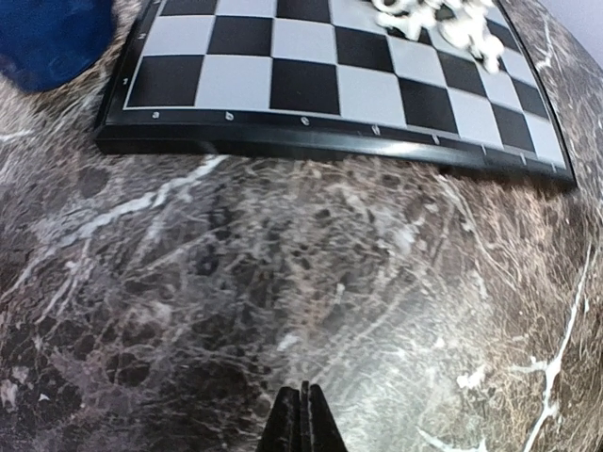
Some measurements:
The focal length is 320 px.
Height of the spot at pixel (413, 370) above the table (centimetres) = 0.0
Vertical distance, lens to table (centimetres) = 13.0
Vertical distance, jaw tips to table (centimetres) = 2.8
